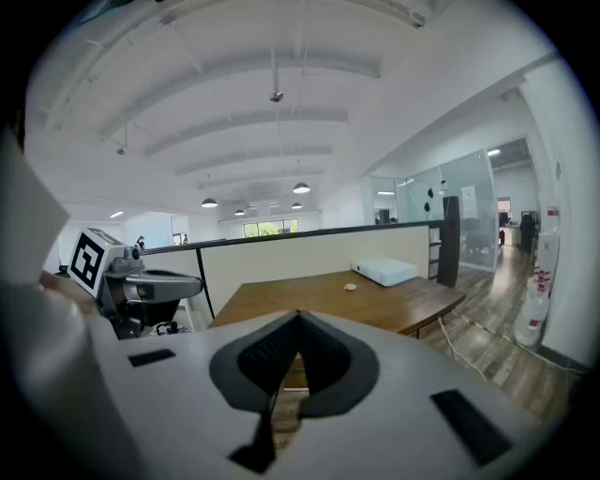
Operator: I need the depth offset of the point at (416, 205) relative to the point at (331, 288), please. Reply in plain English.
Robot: The point at (416, 205) is farther by 2.75 metres.
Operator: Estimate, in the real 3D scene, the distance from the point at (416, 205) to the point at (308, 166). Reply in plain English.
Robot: Somewhere around 3.78 metres.
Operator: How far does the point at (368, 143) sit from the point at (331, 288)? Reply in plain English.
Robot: 3.07 metres
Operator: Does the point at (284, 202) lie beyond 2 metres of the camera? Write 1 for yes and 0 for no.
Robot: 1
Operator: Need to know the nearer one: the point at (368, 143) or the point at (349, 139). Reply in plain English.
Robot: That's the point at (368, 143).
